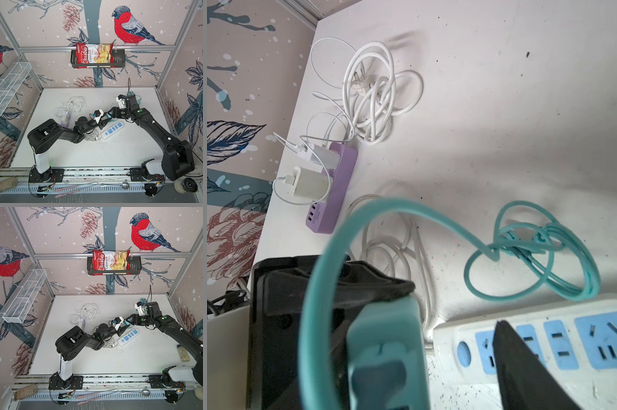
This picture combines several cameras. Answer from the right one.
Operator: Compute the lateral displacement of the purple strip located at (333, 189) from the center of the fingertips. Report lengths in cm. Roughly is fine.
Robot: It's 16 cm to the left.
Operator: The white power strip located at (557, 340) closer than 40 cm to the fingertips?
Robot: yes
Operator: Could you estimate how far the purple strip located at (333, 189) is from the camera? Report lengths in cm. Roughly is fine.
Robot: Around 42 cm.
